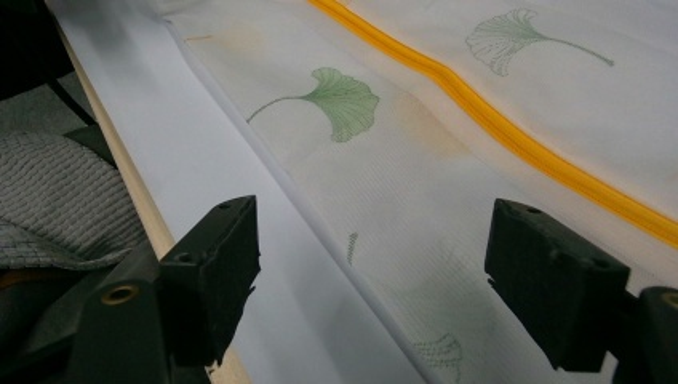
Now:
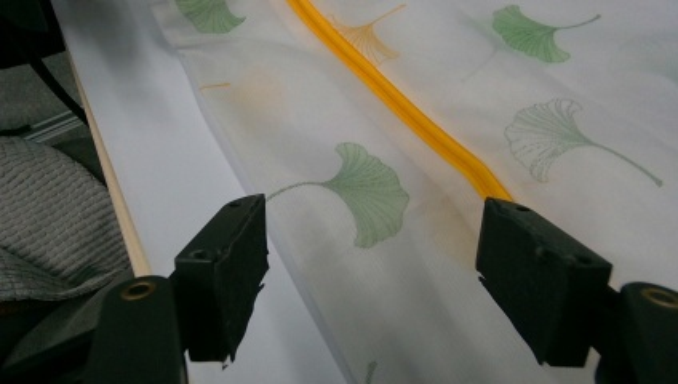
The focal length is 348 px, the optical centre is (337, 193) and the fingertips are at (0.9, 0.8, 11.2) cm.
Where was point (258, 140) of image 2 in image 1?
[240, 74]
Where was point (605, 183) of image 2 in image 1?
[561, 69]
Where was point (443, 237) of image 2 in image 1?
[413, 126]
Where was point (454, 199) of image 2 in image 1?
[422, 97]
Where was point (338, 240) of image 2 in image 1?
[316, 138]
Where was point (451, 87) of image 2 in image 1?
[415, 12]
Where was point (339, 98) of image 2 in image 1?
[313, 34]
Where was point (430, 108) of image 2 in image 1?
[396, 31]
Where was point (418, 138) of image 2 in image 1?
[386, 57]
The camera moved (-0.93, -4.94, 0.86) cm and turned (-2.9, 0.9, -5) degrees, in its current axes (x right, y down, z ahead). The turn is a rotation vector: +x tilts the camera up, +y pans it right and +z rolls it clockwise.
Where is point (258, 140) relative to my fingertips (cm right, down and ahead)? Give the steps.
Match in image 1: (240, 74)
Lens distortion: small
With the camera's turn undone = (240, 74) rotated by (2.9, -0.9, 5) degrees = (244, 45)
Shift in y = 45 − 140 = -95 px
Pixels from centre = 45 − 193 = -148 px
Depth = (focal length × move down − pixels from centre × move ahead) ÷ shift = (348 × (-4.94) − (-148) × 0.86) ÷ (-95) = (-1719.12 − (-127.28)) ÷ (-95) = -1591.84 ÷ (-95) = 16.8 cm
Right of the camera = (x − centre x) × depth ÷ focal length = (258 − 337) × 16.8 ÷ 348 = -3.8 cm
Down from the camera = (y − centre y) × depth ÷ focal length = (140 − 193) × 16.8 ÷ 348 = -2.6 cm
From the fingertips = (right, down, depth) − fingertips = (-3.8, -2.6, 16.8) − (0.9, 0.8, 11.2) = (-4.7, -3.4, 5.6) cm
If I closed now, would that point be between the fingertips? no
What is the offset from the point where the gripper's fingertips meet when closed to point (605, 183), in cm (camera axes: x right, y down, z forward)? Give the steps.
Match in image 1: (561, 69)
Lens distortion: small
With the camera's turn undone = (561, 69) rotated by (2.9, -0.9, 5) degrees = (568, 70)
Shift in y = 70 − 183 = -113 px
Pixels from centre = 70 − 193 = -123 px
Depth = (focal length × move down − pixels from centre × move ahead) ÷ shift = (348 × (-4.94) − (-123) × 0.86) ÷ (-113) = (-1719.12 − (-105.78)) ÷ (-113) = -1613.34 ÷ (-113) = 14.3 cm
Right of the camera = (x − centre x) × depth ÷ focal length = (605 − 337) × 14.3 ÷ 348 = 11.0 cm
Down from the camera = (y − centre y) × depth ÷ focal length = (183 − 193) × 14.3 ÷ 348 = -0.4 cm
From the fingertips = (right, down, depth) − fingertips = (11.0, -0.4, 14.3) − (0.9, 0.8, 11.2) = (10.1, -1.2, 3.1) cm
If I closed now, would that point be between the fingertips? no
